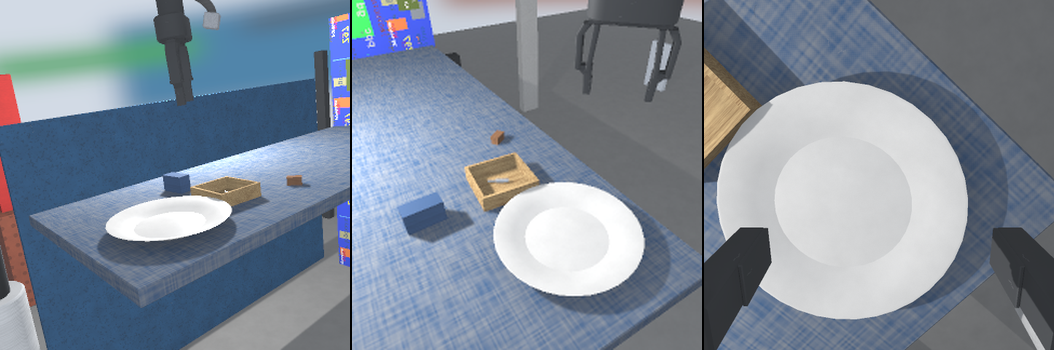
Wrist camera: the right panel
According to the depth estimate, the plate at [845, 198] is 14.6 in from the camera.
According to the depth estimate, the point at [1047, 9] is 39.2 in from the camera.
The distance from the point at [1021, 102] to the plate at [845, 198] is 34.4 in.
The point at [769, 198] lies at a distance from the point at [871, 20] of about 8.2 in.
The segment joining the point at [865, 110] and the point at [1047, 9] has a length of 36.2 in.
